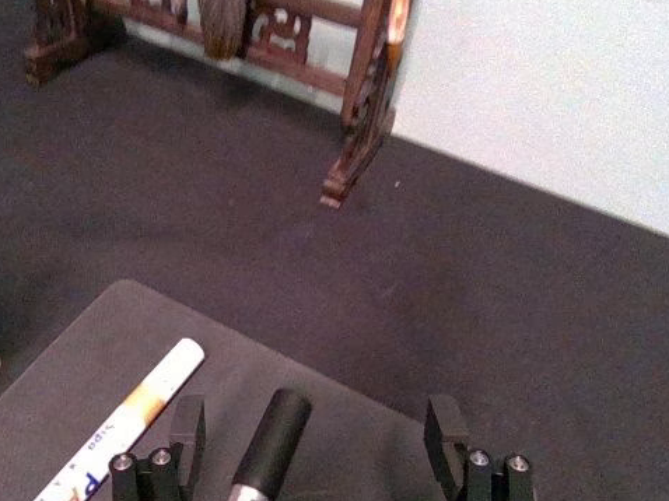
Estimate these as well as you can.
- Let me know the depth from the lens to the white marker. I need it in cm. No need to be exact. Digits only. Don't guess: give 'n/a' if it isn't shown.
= 21
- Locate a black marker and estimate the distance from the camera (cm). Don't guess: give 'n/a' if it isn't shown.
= (x=258, y=459), 22cm
